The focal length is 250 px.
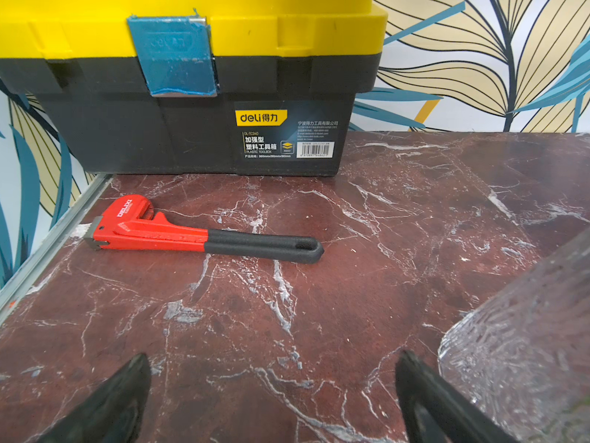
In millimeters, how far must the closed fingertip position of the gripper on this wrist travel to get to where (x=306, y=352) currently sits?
95

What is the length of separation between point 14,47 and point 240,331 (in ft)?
0.980

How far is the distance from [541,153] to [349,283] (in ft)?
1.203

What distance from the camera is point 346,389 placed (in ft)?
0.550

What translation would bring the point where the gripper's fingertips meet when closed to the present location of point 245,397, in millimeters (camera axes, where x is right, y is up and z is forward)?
(-24, -57, 64)

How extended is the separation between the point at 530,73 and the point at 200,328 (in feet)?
1.822

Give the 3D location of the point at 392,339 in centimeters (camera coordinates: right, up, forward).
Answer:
(7.1, -8.2, 19.2)

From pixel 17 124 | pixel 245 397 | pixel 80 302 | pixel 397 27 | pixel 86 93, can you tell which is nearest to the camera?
pixel 245 397

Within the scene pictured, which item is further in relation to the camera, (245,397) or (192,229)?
(192,229)

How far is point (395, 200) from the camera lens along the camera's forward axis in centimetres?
29.8

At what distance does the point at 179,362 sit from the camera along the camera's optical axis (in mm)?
170

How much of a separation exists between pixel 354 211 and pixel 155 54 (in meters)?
0.236

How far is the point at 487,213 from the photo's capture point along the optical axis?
0.954ft

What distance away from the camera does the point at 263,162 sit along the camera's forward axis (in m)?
0.297

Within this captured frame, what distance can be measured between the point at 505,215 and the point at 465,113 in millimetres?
224

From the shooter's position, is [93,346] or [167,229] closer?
[93,346]

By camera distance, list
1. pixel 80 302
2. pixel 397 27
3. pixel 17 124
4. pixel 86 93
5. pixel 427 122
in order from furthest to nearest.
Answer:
pixel 427 122
pixel 397 27
pixel 17 124
pixel 86 93
pixel 80 302

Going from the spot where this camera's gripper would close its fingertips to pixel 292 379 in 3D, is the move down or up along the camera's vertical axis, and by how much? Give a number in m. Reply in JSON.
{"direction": "down", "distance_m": 0.050}

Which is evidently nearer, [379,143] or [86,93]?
[86,93]

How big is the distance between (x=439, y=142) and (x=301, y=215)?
261mm

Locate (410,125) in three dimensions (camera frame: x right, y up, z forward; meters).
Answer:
(0.195, 0.153, 0.442)

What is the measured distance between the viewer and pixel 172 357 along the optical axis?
0.171 metres

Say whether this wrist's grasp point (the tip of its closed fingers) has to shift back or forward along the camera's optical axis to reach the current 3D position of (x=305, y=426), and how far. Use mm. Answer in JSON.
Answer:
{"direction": "forward", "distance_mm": 58}

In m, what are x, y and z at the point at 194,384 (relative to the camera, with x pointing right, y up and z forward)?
(-0.069, -0.103, 0.162)

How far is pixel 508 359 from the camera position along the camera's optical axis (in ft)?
0.424

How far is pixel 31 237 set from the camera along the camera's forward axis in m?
0.274

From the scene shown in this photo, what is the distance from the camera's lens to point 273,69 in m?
0.218
